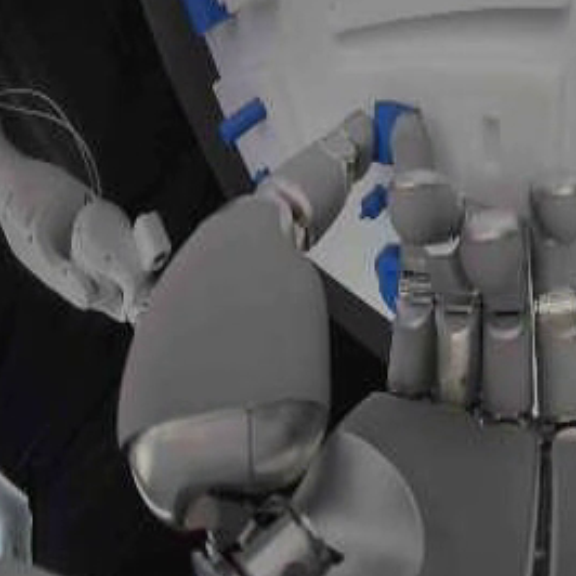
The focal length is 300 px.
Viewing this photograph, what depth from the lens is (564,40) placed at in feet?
0.154

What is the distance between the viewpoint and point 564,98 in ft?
0.186

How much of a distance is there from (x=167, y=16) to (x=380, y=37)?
421mm

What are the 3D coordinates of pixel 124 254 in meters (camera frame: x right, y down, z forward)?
(-0.189, -0.024, 0.324)

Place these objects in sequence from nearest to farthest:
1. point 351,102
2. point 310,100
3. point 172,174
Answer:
point 351,102 < point 310,100 < point 172,174

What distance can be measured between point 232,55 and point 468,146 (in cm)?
23.1

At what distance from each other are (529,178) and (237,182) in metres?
0.485

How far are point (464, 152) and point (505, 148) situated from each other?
0.064 feet

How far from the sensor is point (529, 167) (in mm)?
76

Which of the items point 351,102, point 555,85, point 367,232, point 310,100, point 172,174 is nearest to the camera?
point 555,85

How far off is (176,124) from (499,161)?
0.653m

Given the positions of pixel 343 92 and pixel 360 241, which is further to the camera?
pixel 360 241

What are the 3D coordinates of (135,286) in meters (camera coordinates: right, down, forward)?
(-0.179, 0.004, 0.335)

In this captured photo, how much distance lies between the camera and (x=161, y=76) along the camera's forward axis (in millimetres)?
547

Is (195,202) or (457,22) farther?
(195,202)

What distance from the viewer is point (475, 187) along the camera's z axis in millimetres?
103

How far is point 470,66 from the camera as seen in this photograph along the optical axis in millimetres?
75

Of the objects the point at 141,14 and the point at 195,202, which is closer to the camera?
the point at 141,14

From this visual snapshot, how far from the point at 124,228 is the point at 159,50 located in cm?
38.6

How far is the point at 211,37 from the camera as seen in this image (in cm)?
26.2

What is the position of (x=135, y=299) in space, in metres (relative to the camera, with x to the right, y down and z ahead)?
(-0.183, 0.016, 0.343)

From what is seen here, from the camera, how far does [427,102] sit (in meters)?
0.099

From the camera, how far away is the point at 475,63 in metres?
0.074
